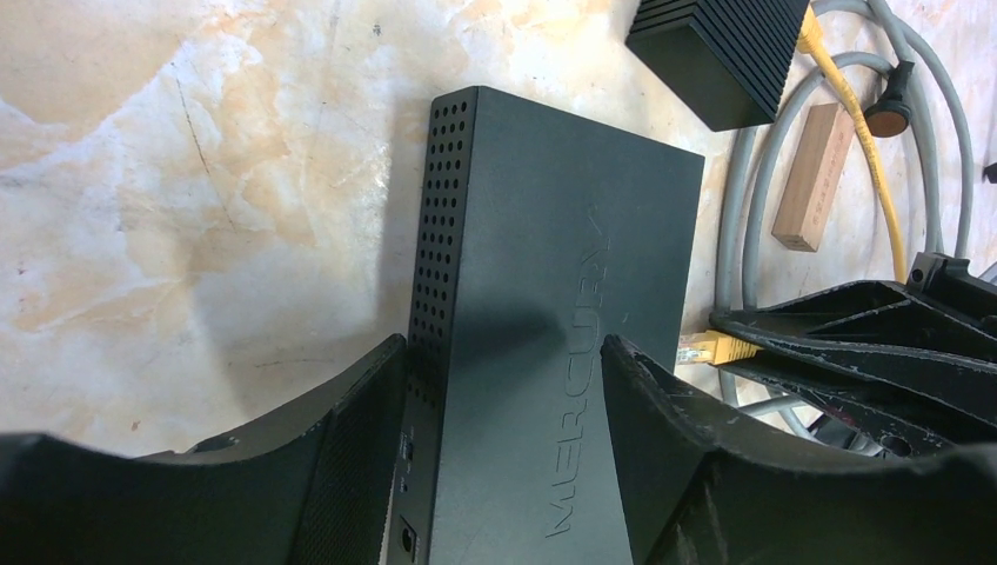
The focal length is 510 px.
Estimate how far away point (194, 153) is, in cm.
11.6
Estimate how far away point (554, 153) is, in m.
0.14
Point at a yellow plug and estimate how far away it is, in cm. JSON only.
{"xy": [715, 347], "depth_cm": 22.4}
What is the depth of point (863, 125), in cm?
29.8
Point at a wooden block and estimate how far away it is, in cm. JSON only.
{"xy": [829, 130], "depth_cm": 26.0}
